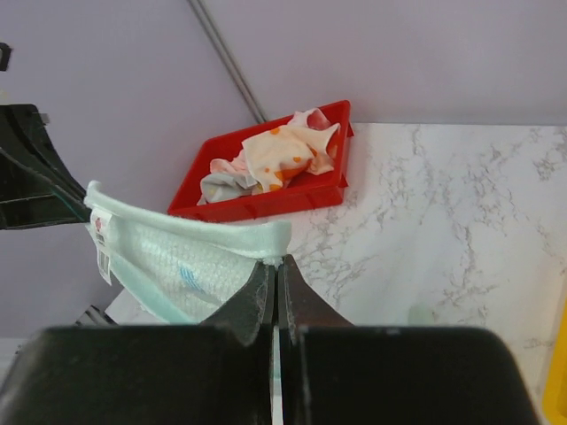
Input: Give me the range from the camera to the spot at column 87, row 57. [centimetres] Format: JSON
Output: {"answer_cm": 74.8}
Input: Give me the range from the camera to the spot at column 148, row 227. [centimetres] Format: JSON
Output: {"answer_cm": 18.4}
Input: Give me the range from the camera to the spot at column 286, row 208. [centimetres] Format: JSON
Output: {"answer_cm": 74.5}
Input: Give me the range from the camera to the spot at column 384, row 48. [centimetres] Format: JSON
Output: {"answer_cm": 70.0}
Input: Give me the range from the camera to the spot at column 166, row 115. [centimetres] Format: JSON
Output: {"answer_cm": 90.7}
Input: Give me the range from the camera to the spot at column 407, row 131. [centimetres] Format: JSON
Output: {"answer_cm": 77.2}
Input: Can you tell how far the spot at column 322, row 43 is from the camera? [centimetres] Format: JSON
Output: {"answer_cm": 77.4}
